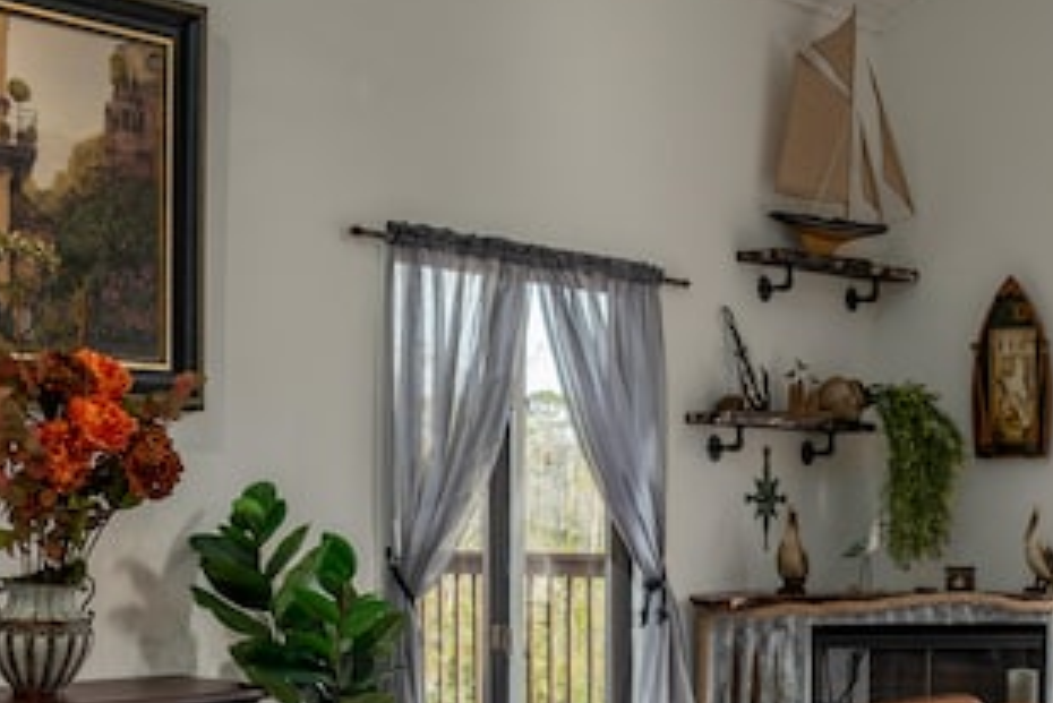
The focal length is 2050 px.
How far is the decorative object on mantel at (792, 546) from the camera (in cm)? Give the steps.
Endpoints: (793, 507), (793, 596)
Physical size ≈ 32.4 cm
Size in pixels = 596 - 507 = 89 px
Depth = focal length · physical size / size in pixels = 2050 · 32.4 / 89 = 746.3 cm
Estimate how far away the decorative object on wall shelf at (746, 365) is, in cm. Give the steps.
Endpoints: (727, 306), (751, 410)
Physical size ≈ 39.5 cm
Size in pixels = √((751 - 727)² + (410 - 306)²) = 107 px
Depth = focal length · physical size / size in pixels = 2050 · 39.5 / 107 = 756.8 cm
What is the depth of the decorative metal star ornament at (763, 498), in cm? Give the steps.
Endpoints: (766, 446), (769, 550)
Physical size ≈ 39.2 cm
Size in pixels = √((769 - 766)² + (550 - 446)²) = 104 px
Depth = focal length · physical size / size in pixels = 2050 · 39.2 / 104 = 772.7 cm
